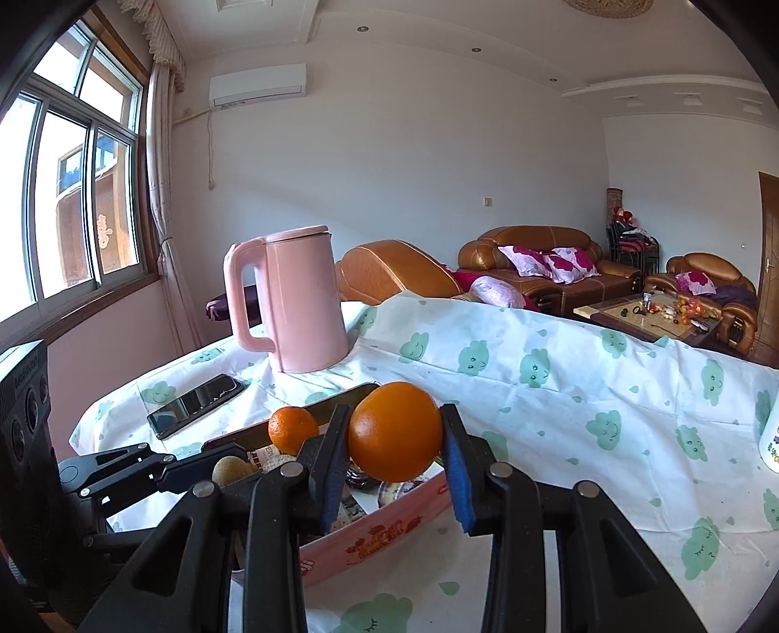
The width of the orange at (396, 434) is 3.6 centimeters.
The camera depth at the orange at (396, 434) is 9.7 centimeters.
The camera sees the pink kettle at a depth of 39.5 centimeters.
